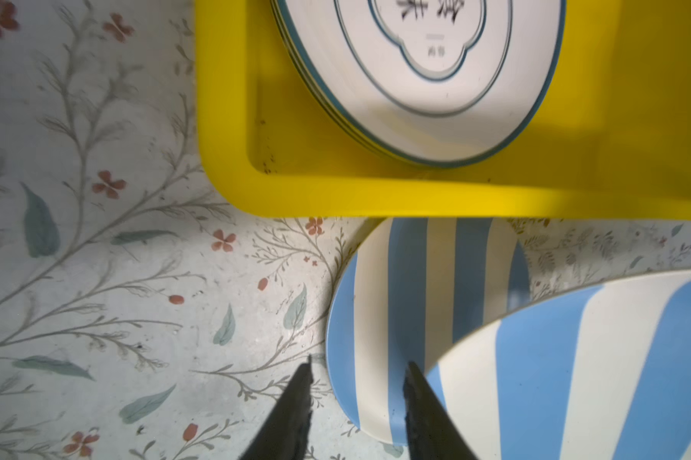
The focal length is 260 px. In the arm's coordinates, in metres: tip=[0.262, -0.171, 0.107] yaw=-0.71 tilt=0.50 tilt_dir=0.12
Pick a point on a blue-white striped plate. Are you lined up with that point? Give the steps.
Blue-white striped plate: pixel (436, 275)
Where the gripper would land: (305, 292)
Offset right in the picture ≈ 0.105 m
Offset up in the picture ≈ 0.004 m
Picture right, in the arm's axes = (cos(yaw), sin(yaw)) = (cos(-0.71), sin(-0.71)) = (0.758, -0.652)
Picture up, in the arm's axes = (-sin(yaw), cos(yaw)) = (0.652, 0.758)
Move = offset right * picture right + offset up * picture up = 0.105 * (0.758, -0.652) + 0.004 * (0.652, 0.758) = (0.082, -0.065) m
New position = tip + move = (0.262, -0.171) + (0.082, -0.065) = (0.344, -0.236) m
Length of the move = sqrt(0.082^2 + (-0.065)^2) = 0.105 m
Lined up (within 0.02 m)? 0.105 >= 0.02, so no
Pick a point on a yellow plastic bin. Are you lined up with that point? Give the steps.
Yellow plastic bin: pixel (617, 149)
Where the gripper would land: (305, 292)
Offset right in the picture ≈ 0.306 m
Offset up in the picture ≈ 0.109 m
Picture right, in the arm's axes = (cos(yaw), sin(yaw)) = (cos(-0.71), sin(-0.71)) = (0.758, -0.652)
Picture up, in the arm's axes = (-sin(yaw), cos(yaw)) = (0.652, 0.758)
Move = offset right * picture right + offset up * picture up = 0.306 * (0.758, -0.652) + 0.109 * (0.652, 0.758) = (0.303, -0.117) m
New position = tip + move = (0.262, -0.171) + (0.303, -0.117) = (0.565, -0.288) m
Length of the move = sqrt(0.303^2 + (-0.117)^2) = 0.325 m
Lined up (within 0.02 m)? 0.325 >= 0.02, so no
